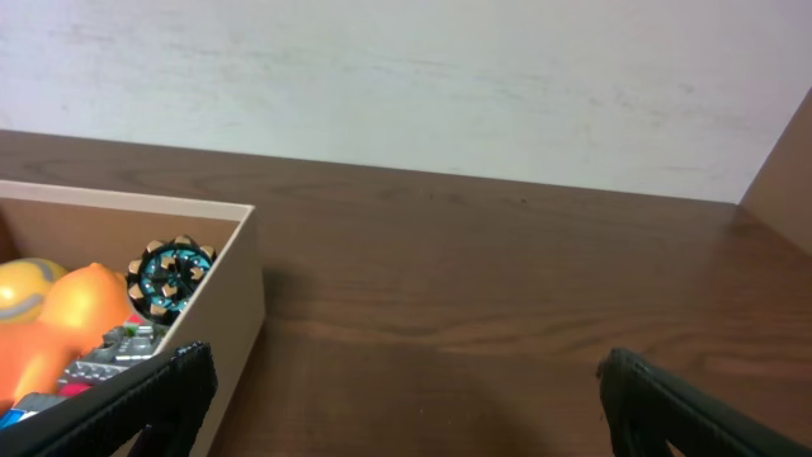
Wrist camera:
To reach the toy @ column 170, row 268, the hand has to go left.
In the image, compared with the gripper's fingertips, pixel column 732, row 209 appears higher.
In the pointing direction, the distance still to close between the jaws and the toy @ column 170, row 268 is 12.2cm.
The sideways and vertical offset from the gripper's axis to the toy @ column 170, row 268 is 12.8cm left and 4.3cm down.
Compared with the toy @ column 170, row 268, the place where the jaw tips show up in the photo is lower.
